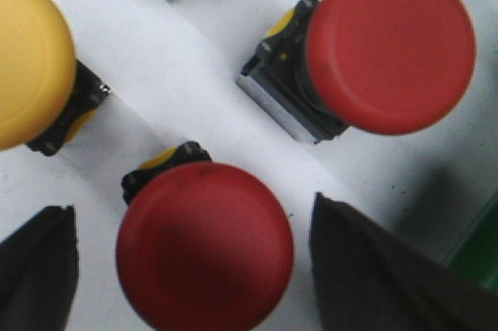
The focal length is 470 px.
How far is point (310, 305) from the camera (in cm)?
17.9
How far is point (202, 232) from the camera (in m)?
0.099
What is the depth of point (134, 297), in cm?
9.9
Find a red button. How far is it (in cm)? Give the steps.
Pixel: (205, 248)
Edge pixels: (141, 316), (267, 190)
Span in the image = sqrt((267 - 141)^2 + (316 - 190)^2) = 178 px
Real span: about 3.7 cm
Depth = focal length * real span / span in the image = 470 * 3.7 / 178 = 9.8 cm
